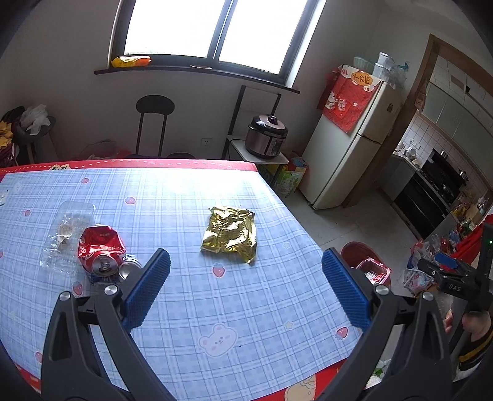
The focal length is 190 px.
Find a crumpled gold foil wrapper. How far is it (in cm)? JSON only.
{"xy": [229, 233], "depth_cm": 40.2}
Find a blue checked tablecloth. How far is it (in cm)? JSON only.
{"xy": [185, 308], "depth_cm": 27.8}
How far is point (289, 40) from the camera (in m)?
1.18
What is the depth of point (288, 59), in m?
1.30
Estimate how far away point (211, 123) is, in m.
1.36
